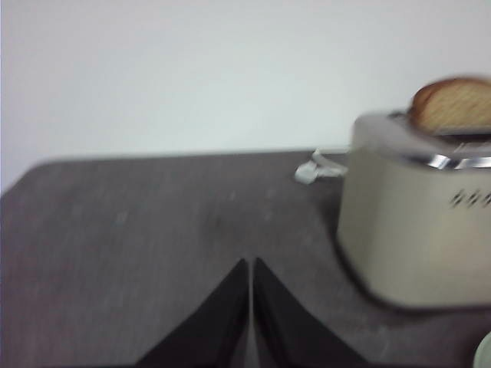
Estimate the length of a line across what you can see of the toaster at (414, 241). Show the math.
Real size: about 17.6 cm
Opposite edges: (414, 128), (414, 307)
Apparent size = 307 - 128 = 179 px
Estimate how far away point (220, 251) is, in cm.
45.8
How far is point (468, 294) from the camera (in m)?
0.342
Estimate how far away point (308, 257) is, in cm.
44.9
